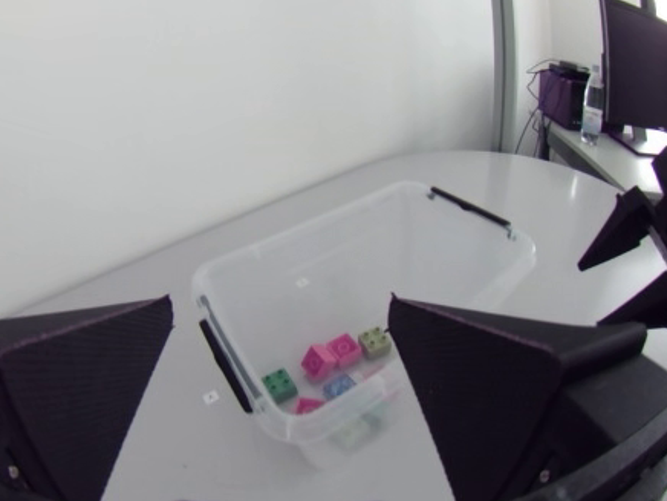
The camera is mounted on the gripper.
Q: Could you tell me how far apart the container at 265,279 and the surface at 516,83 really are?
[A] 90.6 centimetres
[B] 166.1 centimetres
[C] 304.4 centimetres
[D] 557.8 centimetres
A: [A] 90.6 centimetres
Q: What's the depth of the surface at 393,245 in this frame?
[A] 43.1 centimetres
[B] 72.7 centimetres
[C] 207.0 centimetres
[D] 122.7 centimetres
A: [A] 43.1 centimetres
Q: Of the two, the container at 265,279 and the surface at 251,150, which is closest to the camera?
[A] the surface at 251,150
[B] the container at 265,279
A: [B] the container at 265,279
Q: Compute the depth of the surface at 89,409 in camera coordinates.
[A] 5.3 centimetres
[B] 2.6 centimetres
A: [A] 5.3 centimetres
